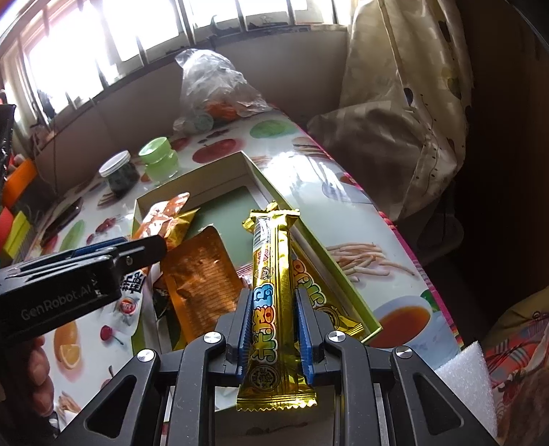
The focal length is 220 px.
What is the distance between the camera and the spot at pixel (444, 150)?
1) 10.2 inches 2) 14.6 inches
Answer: 2) 14.6 inches
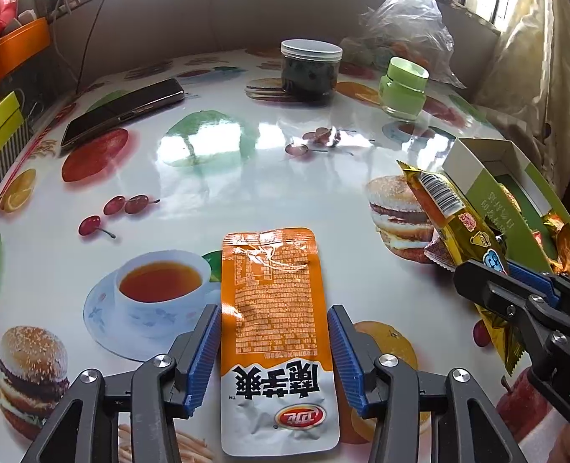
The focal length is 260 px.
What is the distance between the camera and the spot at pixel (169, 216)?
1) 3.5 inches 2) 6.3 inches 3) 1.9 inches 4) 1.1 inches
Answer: 2) 6.3 inches
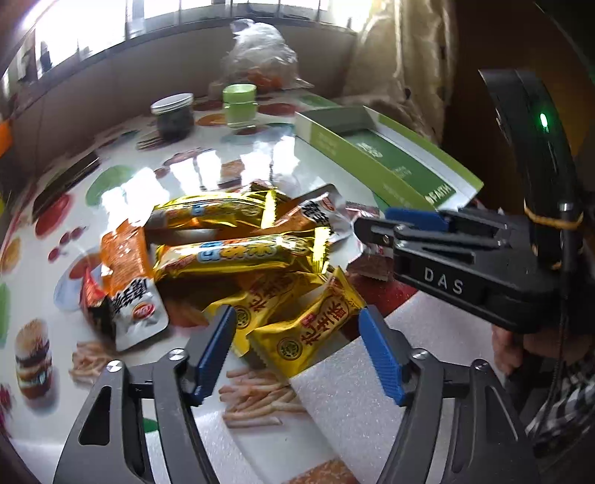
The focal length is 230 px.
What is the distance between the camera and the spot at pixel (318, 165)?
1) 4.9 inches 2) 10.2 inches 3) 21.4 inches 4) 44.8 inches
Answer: 2) 10.2 inches
